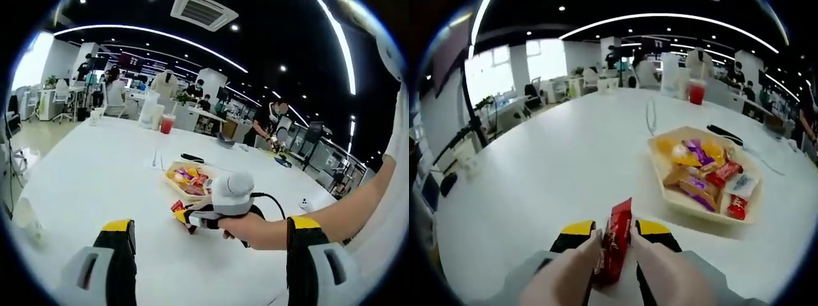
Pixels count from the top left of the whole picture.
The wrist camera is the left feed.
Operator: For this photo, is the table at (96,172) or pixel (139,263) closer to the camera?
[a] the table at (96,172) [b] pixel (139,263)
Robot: b
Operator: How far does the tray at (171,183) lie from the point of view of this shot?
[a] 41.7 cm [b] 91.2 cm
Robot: a
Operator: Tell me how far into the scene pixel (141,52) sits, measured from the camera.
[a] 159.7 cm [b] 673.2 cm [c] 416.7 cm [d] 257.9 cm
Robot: c
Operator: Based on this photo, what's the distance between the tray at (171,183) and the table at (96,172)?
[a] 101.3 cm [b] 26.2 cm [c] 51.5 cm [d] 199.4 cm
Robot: b
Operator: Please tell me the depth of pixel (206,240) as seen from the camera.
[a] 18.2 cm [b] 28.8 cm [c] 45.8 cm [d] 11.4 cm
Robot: b
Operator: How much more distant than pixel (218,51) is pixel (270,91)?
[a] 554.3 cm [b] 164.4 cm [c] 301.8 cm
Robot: b
